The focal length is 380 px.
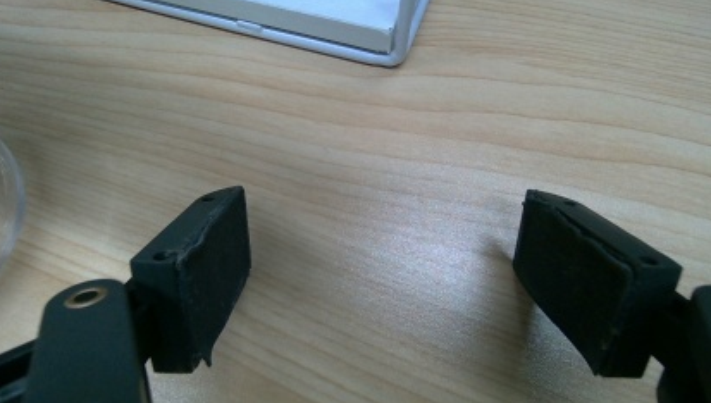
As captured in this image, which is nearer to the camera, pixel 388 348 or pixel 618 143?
pixel 388 348

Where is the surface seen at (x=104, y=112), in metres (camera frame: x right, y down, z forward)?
(-0.087, -0.031, 0.128)

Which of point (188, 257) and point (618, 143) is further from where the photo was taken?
point (618, 143)

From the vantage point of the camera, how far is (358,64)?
140mm

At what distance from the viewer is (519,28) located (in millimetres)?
150

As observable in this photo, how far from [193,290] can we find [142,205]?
6.1 cm

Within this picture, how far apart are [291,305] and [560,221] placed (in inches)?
2.64

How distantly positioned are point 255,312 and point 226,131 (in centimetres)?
6.1

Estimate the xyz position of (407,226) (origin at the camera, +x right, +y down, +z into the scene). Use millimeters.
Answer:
(15, 7, 110)

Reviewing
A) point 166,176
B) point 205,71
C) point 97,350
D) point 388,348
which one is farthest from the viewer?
point 205,71

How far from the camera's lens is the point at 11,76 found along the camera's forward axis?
13.5 cm

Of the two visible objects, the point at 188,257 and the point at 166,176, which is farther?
the point at 166,176

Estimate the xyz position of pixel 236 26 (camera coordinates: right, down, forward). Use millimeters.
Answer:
(-46, -67, 142)

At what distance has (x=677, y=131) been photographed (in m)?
0.128

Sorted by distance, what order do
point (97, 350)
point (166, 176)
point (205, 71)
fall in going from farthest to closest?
point (205, 71), point (166, 176), point (97, 350)

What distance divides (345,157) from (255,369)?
2.59 inches

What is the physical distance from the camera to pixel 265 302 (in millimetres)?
99

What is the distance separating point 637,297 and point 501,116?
0.081 m

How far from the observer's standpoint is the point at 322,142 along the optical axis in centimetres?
12.3

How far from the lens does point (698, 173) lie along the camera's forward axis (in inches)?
4.73

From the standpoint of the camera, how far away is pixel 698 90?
136 millimetres

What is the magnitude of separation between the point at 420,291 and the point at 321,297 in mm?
27

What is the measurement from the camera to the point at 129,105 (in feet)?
0.423
